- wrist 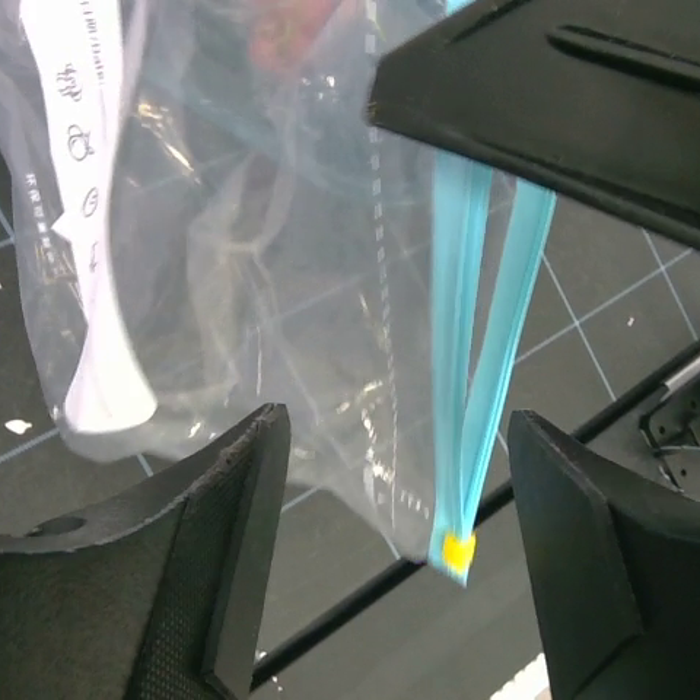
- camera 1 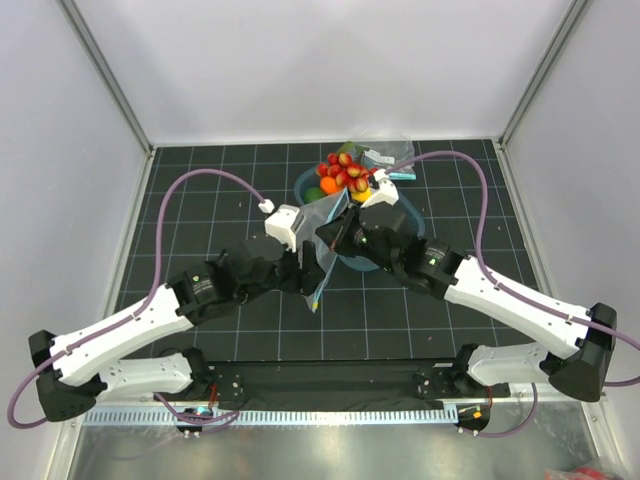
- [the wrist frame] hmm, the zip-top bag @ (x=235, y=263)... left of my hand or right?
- left
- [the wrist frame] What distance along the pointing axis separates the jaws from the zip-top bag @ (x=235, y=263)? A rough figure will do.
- 20 cm
